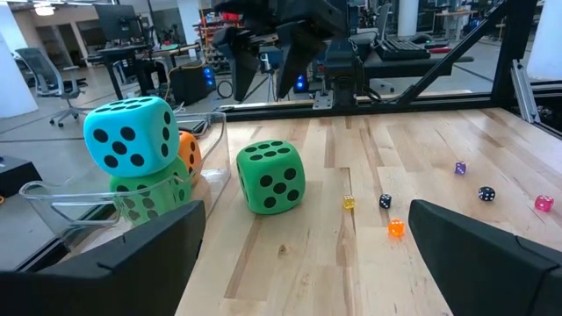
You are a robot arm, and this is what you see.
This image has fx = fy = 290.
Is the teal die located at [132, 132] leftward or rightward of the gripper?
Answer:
left
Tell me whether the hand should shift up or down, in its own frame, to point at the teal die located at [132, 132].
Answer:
down
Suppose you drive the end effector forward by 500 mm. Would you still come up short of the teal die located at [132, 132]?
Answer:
no
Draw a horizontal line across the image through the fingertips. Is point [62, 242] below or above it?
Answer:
below
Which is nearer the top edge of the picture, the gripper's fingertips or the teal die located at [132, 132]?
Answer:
the teal die located at [132, 132]
